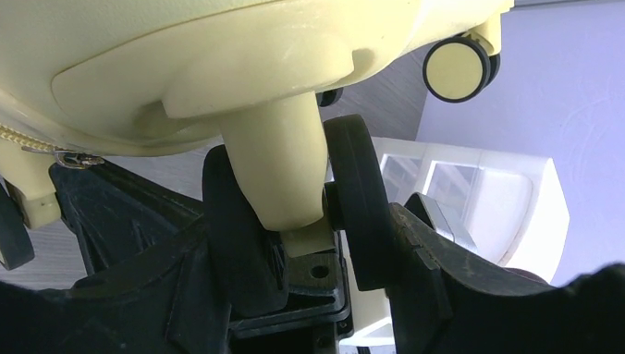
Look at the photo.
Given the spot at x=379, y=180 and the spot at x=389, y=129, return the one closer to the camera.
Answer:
spot at x=379, y=180
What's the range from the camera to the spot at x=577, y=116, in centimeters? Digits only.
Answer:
62.1
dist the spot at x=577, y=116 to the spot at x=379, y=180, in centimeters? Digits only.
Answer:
65.9
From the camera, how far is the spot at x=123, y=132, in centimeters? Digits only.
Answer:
9.5
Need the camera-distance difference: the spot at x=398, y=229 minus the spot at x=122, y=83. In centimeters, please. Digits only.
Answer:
3.9
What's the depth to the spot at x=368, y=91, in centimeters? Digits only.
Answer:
59.8
